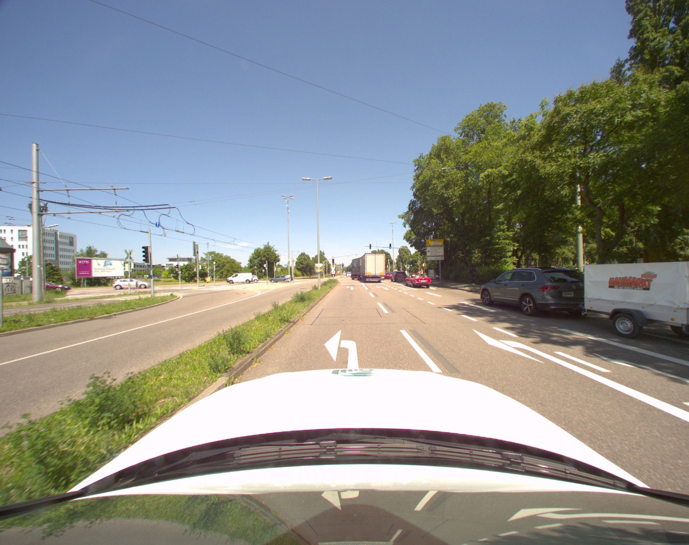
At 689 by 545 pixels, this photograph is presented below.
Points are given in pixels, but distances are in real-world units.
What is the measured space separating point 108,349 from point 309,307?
6174 millimetres

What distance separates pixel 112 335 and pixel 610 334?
12.7m

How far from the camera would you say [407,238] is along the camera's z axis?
3815 cm

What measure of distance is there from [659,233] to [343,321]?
32.2m

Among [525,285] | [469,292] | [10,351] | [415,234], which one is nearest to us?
[10,351]

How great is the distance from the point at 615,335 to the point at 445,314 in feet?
13.8

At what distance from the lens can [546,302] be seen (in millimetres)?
7986

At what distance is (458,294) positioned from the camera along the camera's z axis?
54.6 feet

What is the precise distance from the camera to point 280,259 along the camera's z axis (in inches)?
3109

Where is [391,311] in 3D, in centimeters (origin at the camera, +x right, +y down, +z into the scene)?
(161, 151, 982)

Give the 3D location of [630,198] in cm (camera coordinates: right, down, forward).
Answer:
(1416, -362, 1297)

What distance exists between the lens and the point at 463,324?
737cm

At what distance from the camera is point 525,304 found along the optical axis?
8909mm

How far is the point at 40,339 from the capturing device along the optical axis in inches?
280

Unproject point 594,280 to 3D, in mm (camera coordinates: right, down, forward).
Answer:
(6393, 252, 6724)

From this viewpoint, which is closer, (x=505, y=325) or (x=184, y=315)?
(x=505, y=325)

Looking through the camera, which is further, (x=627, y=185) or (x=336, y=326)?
(x=627, y=185)

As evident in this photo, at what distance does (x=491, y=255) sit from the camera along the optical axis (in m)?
25.2

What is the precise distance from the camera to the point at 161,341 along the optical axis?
19.8 ft

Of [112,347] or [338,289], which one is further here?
[338,289]

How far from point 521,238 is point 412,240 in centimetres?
2105

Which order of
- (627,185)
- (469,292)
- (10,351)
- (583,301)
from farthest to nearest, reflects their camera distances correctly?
(469,292) > (627,185) > (583,301) > (10,351)

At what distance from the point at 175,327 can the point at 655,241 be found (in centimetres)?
3676
